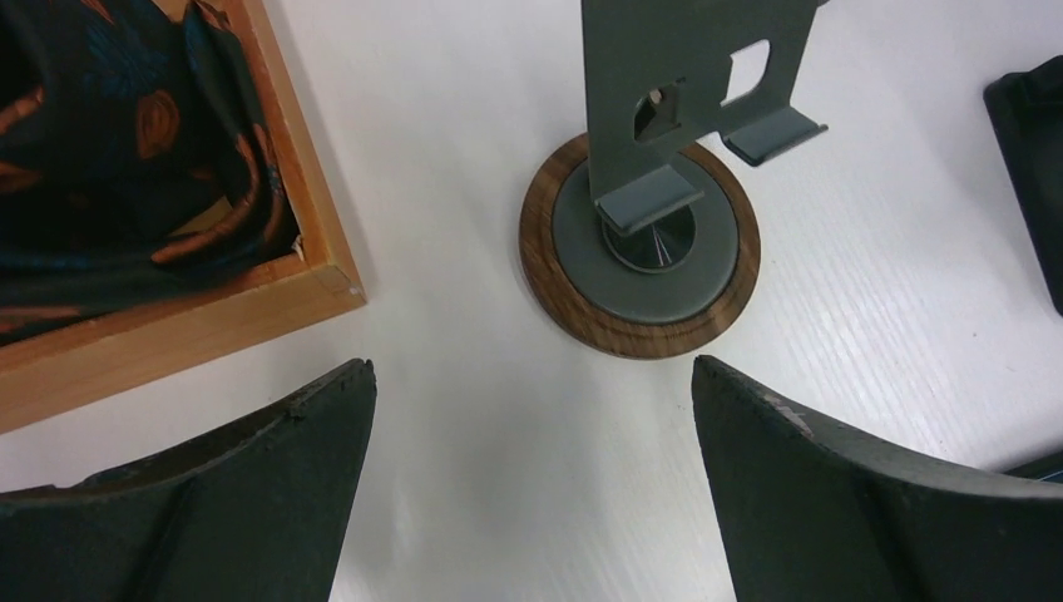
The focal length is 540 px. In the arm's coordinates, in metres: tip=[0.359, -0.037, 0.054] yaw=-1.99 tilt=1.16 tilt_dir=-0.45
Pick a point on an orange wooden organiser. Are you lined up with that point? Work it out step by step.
Orange wooden organiser: pixel (98, 358)
Spot straight below the gripper: (525, 390)
Offset right in the picture: about -0.116 m
Offset up in the picture: about 0.003 m
Picture right, in the arm's axes = (cos(yaw), sin(yaw)) = (cos(-1.99), sin(-1.99)) = (-0.407, -0.913)
Picture up, in the arm's axes = (-sin(yaw), cos(yaw)) = (0.913, -0.407)
Move = offset right * picture right + offset up * picture up = -0.116 * (-0.407, -0.913) + 0.003 * (0.913, -0.407) = (0.050, 0.105) m
Target = tip + move = (0.359, -0.037) + (0.050, 0.105) = (0.409, 0.068) m
Length of the move = sqrt(0.050^2 + 0.105^2) = 0.116 m
Lined up (within 0.02 m)? 0.116 >= 0.02, so no
